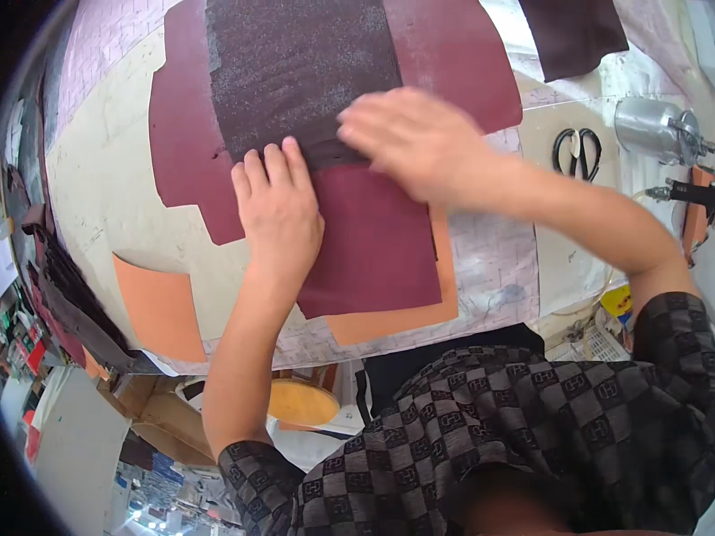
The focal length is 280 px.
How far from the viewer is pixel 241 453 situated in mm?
234

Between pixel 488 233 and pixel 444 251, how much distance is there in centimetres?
7.3

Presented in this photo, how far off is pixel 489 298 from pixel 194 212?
0.49 metres

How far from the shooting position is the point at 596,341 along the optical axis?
1379 millimetres

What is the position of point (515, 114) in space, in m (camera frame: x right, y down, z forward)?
(0.198, -0.203, 0.272)

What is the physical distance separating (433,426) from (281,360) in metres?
0.35

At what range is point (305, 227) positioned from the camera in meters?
0.28

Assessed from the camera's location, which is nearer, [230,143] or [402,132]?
[402,132]

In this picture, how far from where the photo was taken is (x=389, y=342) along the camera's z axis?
0.47m

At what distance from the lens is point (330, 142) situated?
30.3 centimetres

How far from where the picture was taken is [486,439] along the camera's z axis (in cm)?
17.2

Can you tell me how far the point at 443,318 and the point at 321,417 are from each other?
66.0 cm

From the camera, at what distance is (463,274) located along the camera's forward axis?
40.1 centimetres

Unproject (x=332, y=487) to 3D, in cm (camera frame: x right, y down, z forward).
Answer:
(-3.0, 19.4, 18.6)

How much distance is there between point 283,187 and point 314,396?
716 millimetres

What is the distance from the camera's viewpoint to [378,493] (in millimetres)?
178

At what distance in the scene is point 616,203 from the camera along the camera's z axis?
0.590 feet

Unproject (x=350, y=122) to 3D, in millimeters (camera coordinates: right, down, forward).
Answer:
(-10, -138, 235)

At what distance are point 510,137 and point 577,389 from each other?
31.2 centimetres
